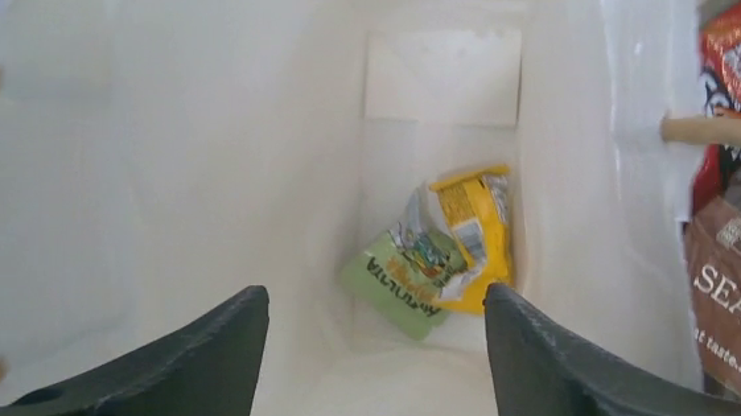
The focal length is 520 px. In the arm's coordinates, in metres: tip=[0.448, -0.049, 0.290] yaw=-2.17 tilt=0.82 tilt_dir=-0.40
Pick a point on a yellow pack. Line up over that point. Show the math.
Yellow pack: pixel (472, 197)
Going straight down, the gripper lands at: (456, 233)
Gap right in the picture ≈ 0.011 m
Gap up in the picture ≈ 0.027 m
Picture right, in the arm's axes = (cos(yaw), sin(yaw)) = (cos(-2.17), sin(-2.17)) = (-0.564, -0.826)
Picture up, in the arm's axes = (-sin(yaw), cos(yaw)) = (0.826, -0.564)
Move = gap right × picture right + gap up × picture up = 0.011 × (-0.564, -0.826) + 0.027 × (0.826, -0.564) = (0.016, -0.024) m
Goal = tip + move = (0.448, -0.049) + (0.016, -0.024) = (0.464, -0.073) m
Length of the move = √(0.016² + (-0.024)²) = 0.029 m
Lined up before the move (within 0.02 m)? 0.029 ≥ 0.02, so no
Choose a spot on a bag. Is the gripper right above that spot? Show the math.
Bag: pixel (222, 107)
Going straight down, the gripper lands at: (456, 233)
Gap right in the picture ≈ -0.089 m
Gap up in the picture ≈ 0.068 m
Picture right, in the arm's axes = (cos(yaw), sin(yaw)) = (cos(-2.17), sin(-2.17)) = (-0.564, -0.826)
Picture up, in the arm's axes = (-sin(yaw), cos(yaw)) = (0.826, -0.564)
Move = gap right × picture right + gap up × picture up = -0.089 × (-0.564, -0.826) + 0.068 × (0.826, -0.564) = (0.106, 0.035) m
Goal = tip + move = (0.448, -0.049) + (0.106, 0.035) = (0.554, -0.014) m
Length of the move = √(0.106² + 0.035²) = 0.112 m
Lined up (within 0.02 m)? 0.112 ≥ 0.02, so no
